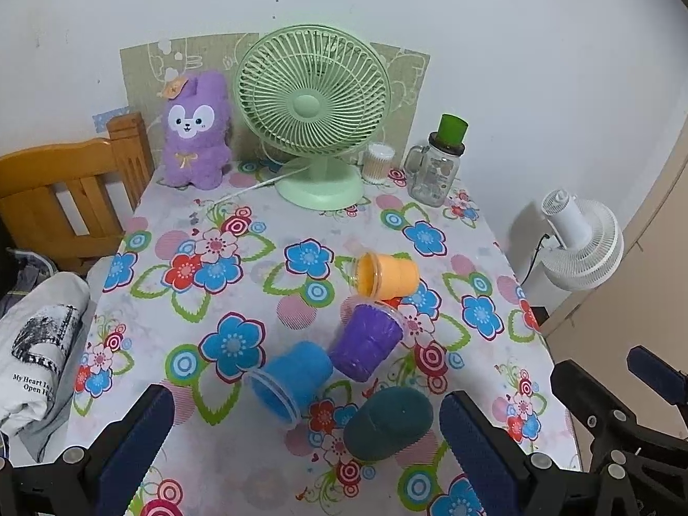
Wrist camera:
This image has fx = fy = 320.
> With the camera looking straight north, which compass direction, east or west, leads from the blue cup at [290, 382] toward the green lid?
East
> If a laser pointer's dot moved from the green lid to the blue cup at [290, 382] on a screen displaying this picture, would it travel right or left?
Left
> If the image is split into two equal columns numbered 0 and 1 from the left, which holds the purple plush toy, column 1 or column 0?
Column 0
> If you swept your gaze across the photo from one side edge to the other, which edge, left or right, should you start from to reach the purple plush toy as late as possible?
Right
